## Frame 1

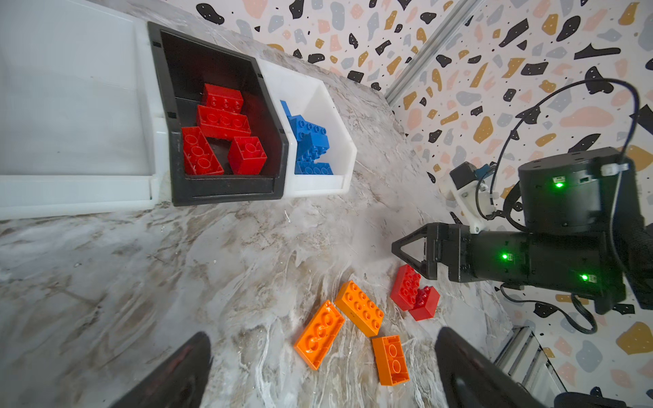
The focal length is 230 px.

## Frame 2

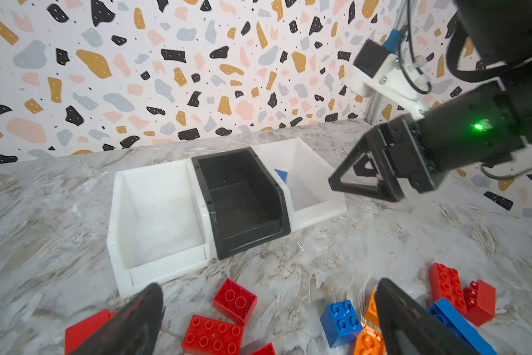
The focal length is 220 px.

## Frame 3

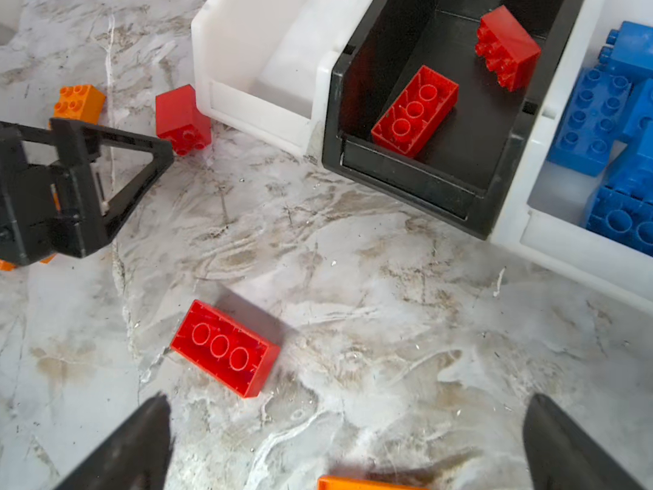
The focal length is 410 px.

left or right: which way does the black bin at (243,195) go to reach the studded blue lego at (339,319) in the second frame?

Right.

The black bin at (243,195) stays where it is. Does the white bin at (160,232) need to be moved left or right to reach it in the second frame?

Right.

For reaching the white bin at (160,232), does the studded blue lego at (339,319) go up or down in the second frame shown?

Up.

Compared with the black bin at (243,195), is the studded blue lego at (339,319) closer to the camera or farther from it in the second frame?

Closer.

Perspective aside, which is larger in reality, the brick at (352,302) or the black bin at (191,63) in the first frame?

The black bin.

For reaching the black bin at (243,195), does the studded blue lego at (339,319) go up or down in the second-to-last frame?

Up.

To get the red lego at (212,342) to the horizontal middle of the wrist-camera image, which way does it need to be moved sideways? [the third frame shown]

Right.

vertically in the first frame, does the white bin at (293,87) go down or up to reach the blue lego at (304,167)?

Down.

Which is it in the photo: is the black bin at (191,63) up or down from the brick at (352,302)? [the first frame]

Up.

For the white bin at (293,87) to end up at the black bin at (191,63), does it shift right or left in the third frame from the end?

Left.

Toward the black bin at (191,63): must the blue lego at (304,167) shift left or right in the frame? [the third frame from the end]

Left.

